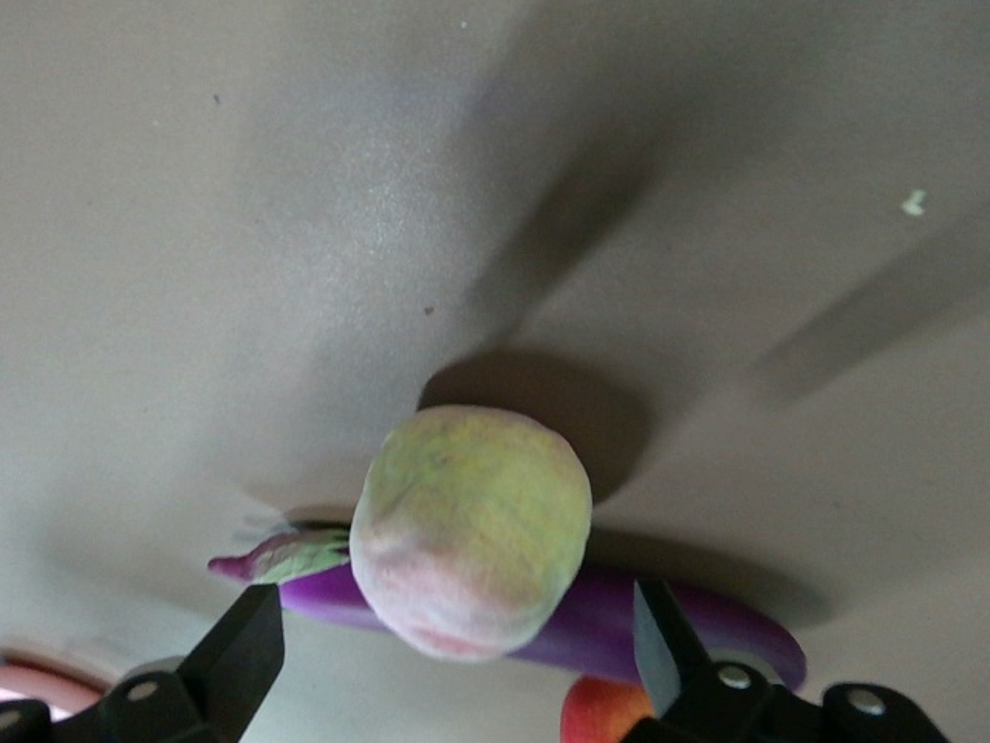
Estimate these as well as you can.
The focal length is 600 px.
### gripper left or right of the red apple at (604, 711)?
left

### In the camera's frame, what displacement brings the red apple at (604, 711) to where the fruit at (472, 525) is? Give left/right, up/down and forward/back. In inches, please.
left by 2.0 inches, up by 3.9 inches, back by 3.3 inches

